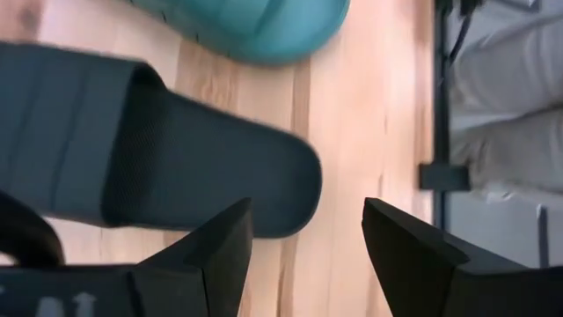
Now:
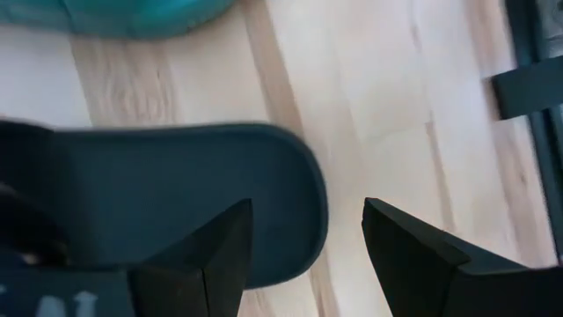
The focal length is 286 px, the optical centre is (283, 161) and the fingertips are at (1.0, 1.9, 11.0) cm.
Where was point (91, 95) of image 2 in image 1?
[181, 77]
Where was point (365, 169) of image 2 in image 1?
[338, 193]
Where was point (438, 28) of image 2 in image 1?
[398, 124]
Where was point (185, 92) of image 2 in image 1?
[243, 99]
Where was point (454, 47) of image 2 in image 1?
[404, 138]
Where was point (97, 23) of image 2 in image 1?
[217, 40]
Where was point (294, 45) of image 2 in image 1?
[318, 100]
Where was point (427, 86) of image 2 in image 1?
[384, 155]
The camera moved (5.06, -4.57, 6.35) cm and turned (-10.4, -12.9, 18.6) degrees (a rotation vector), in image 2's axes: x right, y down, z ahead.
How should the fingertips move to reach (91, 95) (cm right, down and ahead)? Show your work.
Match in image 1: (181, 77)
Lens distortion: small
Without the rotation = (181, 77) rotated by (10.4, 12.9, -18.6) degrees = (215, 53)
Disparity in x = 215 − 91 = 124 px
Pixels from centre = 215 − 283 = -68 px
Depth = (focal length × move right − pixels from centre × move ahead) ÷ disparity = (286 × 5.06 − (-68) × 6.35) ÷ 124 = (1447.16 − (-431.8)) ÷ 124 = 1878.96 ÷ 124 = 15.2 cm
Right of the camera = (x − centre x) × depth ÷ focal length = (91 − 283) × 15.2 ÷ 286 = -10.2 cm
Down from the camera = (y − centre y) × depth ÷ focal length = (95 − 161) × 15.2 ÷ 286 = -3.5 cm
From the fingertips = (right, down, depth) − fingertips = (-10.2, -3.5, 15.2) − (1.0, 1.9, 11.0) = (-11.2, -5.4, 4.2) cm
Would the fingertips close on that exact spot? no
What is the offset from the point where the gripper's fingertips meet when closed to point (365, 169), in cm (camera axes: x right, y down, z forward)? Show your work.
Match in image 1: (338, 193)
Lens distortion: small
Without the rotation = (338, 193) rotated by (10.4, 12.9, -18.6) degrees = (408, 110)
Disparity in y = 110 − 169 = -59 px
Pixels from centre = 110 − 161 = -51 px
Depth = (focal length × move down − pixels from centre × move ahead) ÷ disparity = (286 × (-4.57) − (-51) × 6.35) ÷ (-59) = (-1307.02 − (-323.85)) ÷ (-59) = -983.17 ÷ (-59) = 16.7 cm
Right of the camera = (x − centre x) × depth ÷ focal length = (365 − 283) × 16.7 ÷ 286 = 4.8 cm
Down from the camera = (y − centre y) × depth ÷ focal length = (169 − 161) × 16.7 ÷ 286 = 0.5 cm
From the fingertips = (right, down, depth) − fingertips = (4.8, 0.5, 16.7) − (1.0, 1.9, 11.0) = (3.8, -1.4, 5.7) cm
Would the fingertips close on that exact spot? no
